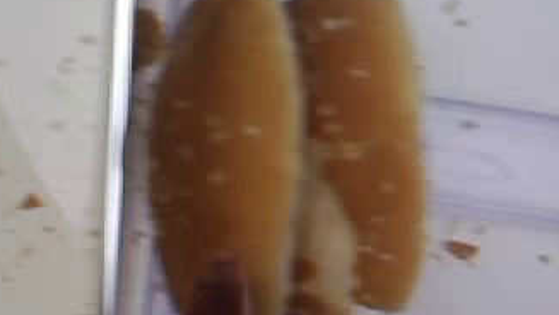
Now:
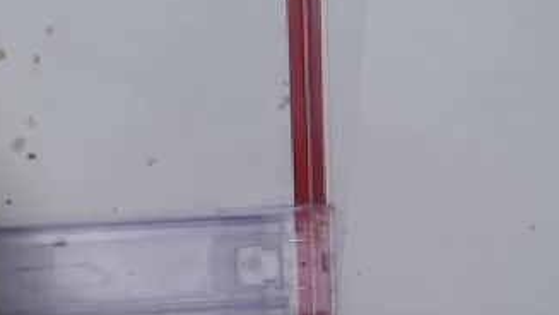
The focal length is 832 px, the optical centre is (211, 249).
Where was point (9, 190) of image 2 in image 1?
[422, 55]
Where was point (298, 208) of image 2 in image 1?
out of view
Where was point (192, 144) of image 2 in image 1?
out of view
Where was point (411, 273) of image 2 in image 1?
out of view
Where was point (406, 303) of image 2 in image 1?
out of view
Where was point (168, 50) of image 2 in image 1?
out of view
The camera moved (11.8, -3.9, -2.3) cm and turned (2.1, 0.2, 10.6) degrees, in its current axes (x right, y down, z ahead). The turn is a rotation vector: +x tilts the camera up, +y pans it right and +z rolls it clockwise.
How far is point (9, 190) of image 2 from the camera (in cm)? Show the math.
Same point in image 1: (422, 55)
Lens distortion: small
Corrected for the turn = (422, 55) rotated by (-2.1, -0.2, -10.6) degrees = (381, 52)
Shift in x = 381 - 9 = 372 px
Pixels from centre = 381 - 211 = 170 px
Depth = (focal length · move right - pixels from centre · move ahead) / shift = (832 · 11.8 - 170 · (-2.3)) / 372 = (9817.6 - (-391)) / 372 = 10208.6 / 372 = 27.4 cm
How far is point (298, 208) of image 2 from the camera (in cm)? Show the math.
Same point in image 1: out of view, so can't triangulate
Depth ≈ 27.0 cm
